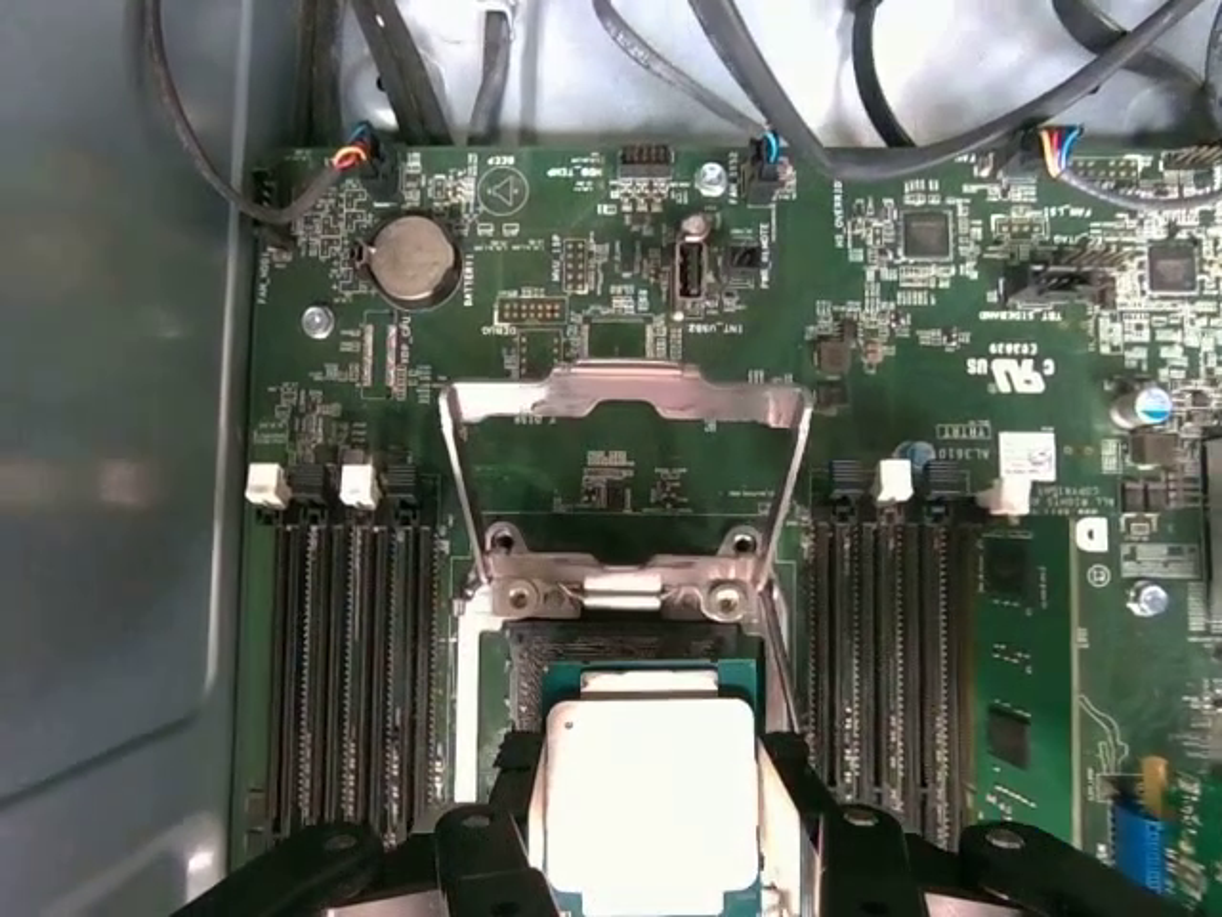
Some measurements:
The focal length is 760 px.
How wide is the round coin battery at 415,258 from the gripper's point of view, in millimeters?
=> 24 millimeters.
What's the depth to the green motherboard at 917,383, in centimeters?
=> 17.8 centimeters.
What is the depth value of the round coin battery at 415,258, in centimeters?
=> 17.8 centimeters.
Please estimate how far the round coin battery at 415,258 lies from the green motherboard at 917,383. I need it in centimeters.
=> 12.2 centimeters.
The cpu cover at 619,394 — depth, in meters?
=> 0.179 meters.
